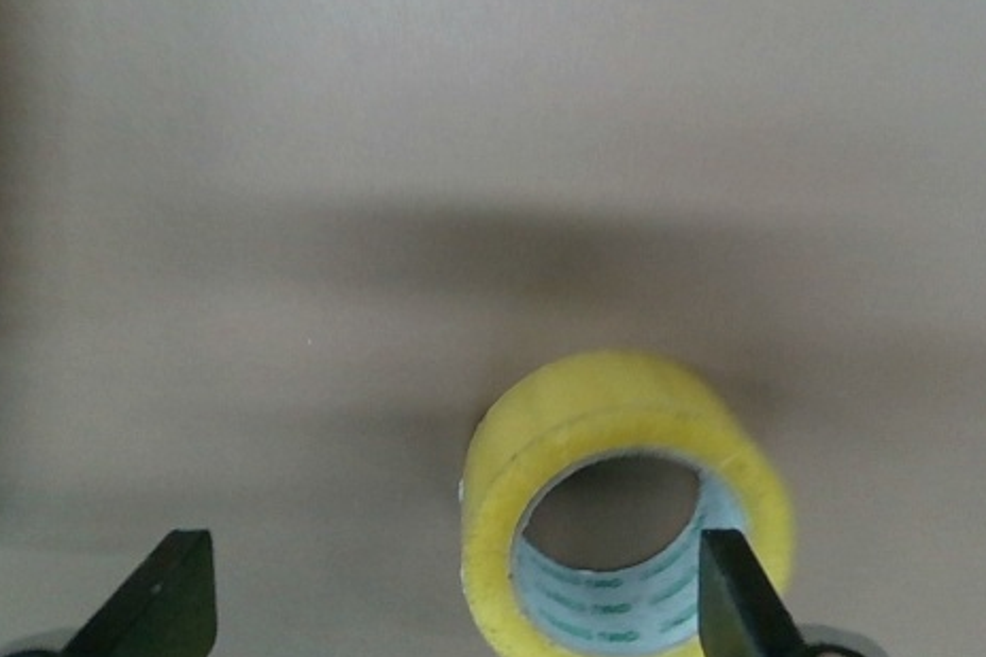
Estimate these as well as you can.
The approach-axis offset between the TCP and the tape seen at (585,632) is 10.9cm.
The lateral shift required before the jaws line up with the tape is 3.6cm to the right.
